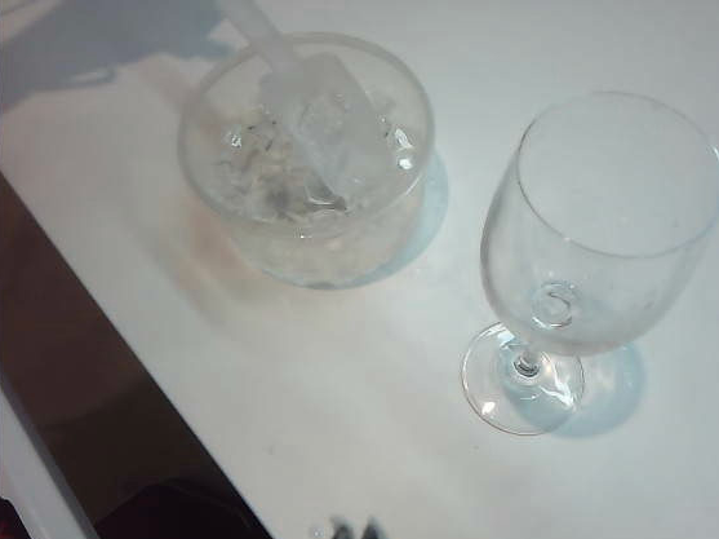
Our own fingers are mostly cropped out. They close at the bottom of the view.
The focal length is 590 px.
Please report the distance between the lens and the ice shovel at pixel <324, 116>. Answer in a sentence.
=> Judging by eye, the ice shovel at pixel <324, 116> is 39.1 centimetres from the camera.
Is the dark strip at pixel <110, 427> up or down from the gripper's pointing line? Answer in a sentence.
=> For pointing at the dark strip at pixel <110, 427>, the required vertical shift in the gripper frame is down.
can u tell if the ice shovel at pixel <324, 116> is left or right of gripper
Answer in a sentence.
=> From the hand's current position, the ice shovel at pixel <324, 116> is to the left.
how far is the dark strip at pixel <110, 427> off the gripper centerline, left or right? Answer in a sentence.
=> Relative to the jaws, the side-to-side position of the dark strip at pixel <110, 427> is 20.2 centimetres to the left.
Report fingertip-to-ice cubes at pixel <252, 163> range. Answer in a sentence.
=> The ice cubes at pixel <252, 163> sit 35.8 centimetres from the gripper's fingertips.
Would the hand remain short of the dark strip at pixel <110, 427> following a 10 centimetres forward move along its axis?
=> Yep
